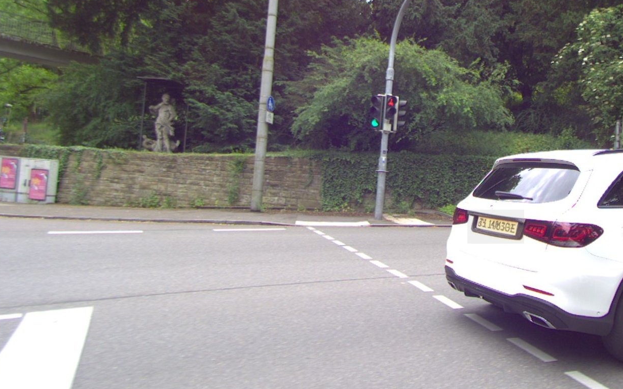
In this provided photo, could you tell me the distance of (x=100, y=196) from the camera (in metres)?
15.9

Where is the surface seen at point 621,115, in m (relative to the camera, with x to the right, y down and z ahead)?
(9.69, -2.37, 14.54)

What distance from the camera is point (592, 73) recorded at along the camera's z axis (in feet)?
49.8

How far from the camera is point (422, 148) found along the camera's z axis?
1675cm

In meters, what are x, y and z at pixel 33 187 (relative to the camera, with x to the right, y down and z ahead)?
(-8.26, -0.23, 16.04)

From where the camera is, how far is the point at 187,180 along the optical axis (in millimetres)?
15392

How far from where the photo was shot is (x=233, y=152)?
1520 cm

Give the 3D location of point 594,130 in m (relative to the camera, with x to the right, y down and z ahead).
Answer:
(9.77, -2.12, 16.21)

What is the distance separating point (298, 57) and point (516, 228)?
1975cm

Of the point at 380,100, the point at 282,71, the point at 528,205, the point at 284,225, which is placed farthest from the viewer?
the point at 282,71

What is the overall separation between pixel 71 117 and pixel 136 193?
9678 mm

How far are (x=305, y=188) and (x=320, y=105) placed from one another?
2.46m

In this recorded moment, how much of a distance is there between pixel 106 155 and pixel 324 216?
24.5 ft

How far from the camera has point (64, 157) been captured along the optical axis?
16339mm

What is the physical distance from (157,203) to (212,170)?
1.80m

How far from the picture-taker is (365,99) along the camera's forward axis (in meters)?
14.5

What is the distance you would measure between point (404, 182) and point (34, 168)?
36.5 feet

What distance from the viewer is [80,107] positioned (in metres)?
22.3

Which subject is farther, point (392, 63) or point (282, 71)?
point (282, 71)

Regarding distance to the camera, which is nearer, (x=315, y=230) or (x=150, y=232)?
(x=150, y=232)

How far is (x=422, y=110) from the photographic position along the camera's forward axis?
46.8 ft

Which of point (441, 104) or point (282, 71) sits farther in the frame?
point (282, 71)

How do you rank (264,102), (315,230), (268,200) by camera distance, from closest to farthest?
(315,230)
(264,102)
(268,200)
